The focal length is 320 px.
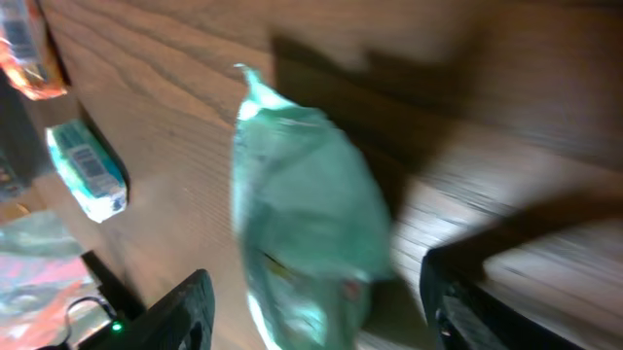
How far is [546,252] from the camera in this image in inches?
2.79

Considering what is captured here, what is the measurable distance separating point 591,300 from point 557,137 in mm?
38

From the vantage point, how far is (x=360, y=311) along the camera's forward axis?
0.108 m

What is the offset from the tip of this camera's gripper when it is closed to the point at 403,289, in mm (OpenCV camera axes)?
(32, 4, 10)

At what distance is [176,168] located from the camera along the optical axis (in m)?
0.184

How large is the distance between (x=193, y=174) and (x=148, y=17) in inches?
3.05

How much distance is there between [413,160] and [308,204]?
1.21 inches

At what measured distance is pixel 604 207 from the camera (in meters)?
0.061

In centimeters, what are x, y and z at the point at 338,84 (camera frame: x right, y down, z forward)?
(0.8, -2.5, 8.8)

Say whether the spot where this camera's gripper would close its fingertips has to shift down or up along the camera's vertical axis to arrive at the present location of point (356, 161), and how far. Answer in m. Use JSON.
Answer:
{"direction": "up", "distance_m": 0.038}

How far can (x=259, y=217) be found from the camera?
92 mm

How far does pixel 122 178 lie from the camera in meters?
0.254

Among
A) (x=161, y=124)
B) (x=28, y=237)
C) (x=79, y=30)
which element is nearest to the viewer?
(x=161, y=124)

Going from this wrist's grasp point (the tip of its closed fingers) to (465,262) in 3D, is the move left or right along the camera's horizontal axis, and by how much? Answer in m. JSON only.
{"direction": "right", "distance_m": 0.043}

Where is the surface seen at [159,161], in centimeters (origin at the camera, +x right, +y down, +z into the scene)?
(-9.3, -0.7, 19.6)

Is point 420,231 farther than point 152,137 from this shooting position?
No

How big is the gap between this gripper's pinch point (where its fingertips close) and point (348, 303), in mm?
14

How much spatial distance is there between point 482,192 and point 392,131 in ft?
0.086

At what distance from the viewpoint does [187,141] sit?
0.527 feet

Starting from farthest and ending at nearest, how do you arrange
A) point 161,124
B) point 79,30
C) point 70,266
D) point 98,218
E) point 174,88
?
point 70,266 → point 98,218 → point 79,30 → point 161,124 → point 174,88

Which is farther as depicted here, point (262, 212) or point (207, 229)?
point (207, 229)

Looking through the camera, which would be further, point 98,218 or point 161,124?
point 98,218

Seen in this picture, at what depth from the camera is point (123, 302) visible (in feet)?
1.698

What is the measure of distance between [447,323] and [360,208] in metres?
0.036

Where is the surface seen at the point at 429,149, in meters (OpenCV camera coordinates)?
(0.030, -0.006, 0.079)

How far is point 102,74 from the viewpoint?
199 mm

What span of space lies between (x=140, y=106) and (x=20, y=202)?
92.8 centimetres
